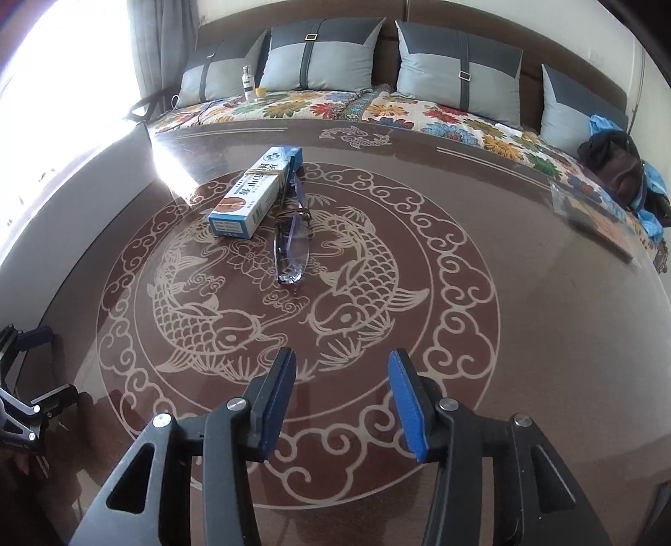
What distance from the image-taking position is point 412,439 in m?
0.076

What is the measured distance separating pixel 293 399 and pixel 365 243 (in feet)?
0.418

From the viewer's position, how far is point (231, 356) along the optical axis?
147 millimetres

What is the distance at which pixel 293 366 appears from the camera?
4.64 inches

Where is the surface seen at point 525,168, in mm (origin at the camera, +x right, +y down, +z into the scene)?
(318, -206, 324)

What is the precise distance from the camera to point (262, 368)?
143mm

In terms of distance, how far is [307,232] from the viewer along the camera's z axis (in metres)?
0.209

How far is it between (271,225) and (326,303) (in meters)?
0.096

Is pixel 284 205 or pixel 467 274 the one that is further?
pixel 284 205

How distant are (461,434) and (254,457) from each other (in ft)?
0.205

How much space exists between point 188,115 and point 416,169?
1163mm

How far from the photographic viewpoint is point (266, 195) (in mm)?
216

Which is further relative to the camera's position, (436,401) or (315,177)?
(315,177)

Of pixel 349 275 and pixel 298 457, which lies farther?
pixel 349 275

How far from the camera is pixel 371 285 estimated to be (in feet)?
0.584

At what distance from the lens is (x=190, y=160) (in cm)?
32.8

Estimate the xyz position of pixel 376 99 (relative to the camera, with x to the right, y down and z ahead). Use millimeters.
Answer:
(133, -678, 743)

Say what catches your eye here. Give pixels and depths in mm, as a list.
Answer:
- box (251, 192): 211 mm
